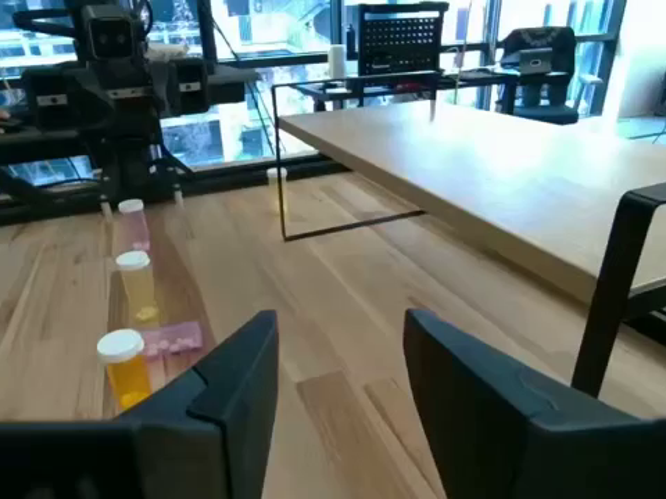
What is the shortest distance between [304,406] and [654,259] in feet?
0.711

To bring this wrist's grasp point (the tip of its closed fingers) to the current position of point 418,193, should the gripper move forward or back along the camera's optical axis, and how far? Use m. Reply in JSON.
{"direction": "forward", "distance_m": 0.146}

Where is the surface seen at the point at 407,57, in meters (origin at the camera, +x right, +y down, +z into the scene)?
(0.384, -1.005, 2.373)

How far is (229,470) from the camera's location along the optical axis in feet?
0.202

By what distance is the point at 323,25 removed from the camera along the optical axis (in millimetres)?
3535

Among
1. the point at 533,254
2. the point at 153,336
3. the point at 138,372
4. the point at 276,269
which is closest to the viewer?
the point at 533,254

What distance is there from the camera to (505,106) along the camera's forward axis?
316.0 cm

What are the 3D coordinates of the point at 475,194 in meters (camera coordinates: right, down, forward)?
(0.075, -0.029, 0.242)

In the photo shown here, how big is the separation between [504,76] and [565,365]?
9.293ft

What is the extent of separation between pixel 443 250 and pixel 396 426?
0.852 feet

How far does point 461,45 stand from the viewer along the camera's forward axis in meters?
3.540

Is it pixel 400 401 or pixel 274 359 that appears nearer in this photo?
pixel 274 359

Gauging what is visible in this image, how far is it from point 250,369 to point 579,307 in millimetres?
401

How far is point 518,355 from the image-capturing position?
0.350 metres

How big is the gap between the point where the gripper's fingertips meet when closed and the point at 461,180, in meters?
0.180

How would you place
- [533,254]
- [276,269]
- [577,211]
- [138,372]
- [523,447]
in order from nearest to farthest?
[523,447] < [533,254] < [577,211] < [138,372] < [276,269]

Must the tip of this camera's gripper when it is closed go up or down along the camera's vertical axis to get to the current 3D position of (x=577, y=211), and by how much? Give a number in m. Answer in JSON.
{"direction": "up", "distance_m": 0.037}

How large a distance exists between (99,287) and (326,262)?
24.0 centimetres

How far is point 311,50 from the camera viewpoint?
359.8 centimetres

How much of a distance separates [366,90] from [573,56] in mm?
1486

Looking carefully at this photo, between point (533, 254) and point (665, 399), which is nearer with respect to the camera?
point (533, 254)

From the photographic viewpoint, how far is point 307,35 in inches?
139.88

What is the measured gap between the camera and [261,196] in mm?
690

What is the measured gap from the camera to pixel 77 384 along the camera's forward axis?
0.322 metres

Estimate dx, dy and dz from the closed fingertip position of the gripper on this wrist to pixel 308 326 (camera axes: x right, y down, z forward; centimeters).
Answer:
(-2.5, 4.7, 27.7)

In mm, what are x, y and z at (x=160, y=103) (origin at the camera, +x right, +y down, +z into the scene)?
(-200, -169, 506)

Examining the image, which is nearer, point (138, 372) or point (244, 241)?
point (138, 372)
